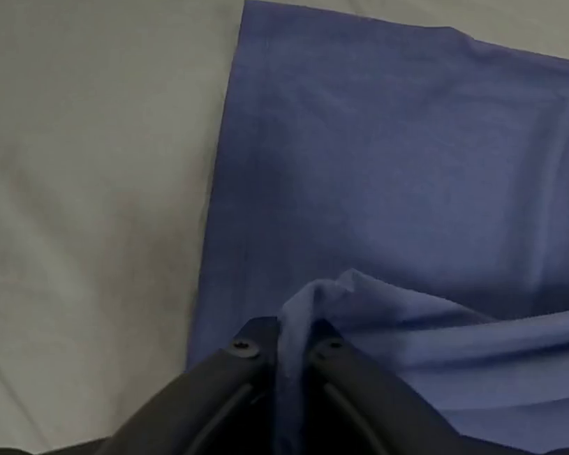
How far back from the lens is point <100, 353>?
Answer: 147 mm
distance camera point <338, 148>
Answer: 193 mm
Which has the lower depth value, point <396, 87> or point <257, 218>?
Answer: point <257, 218>
